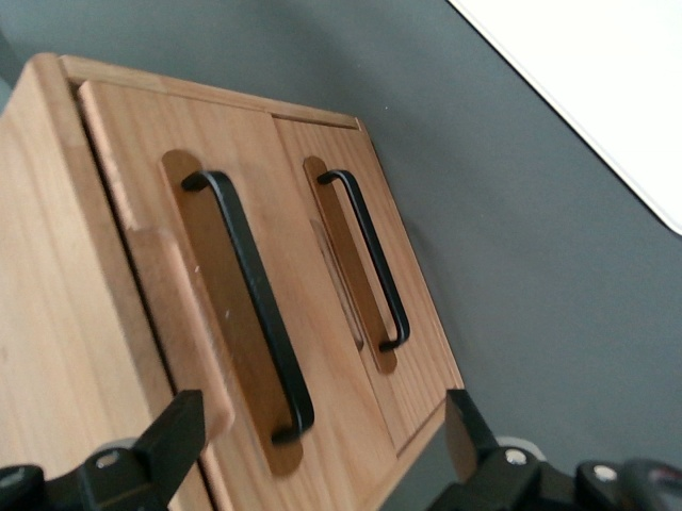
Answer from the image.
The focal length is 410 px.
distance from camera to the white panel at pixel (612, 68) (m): 0.343
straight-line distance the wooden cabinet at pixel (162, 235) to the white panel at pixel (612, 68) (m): 0.377
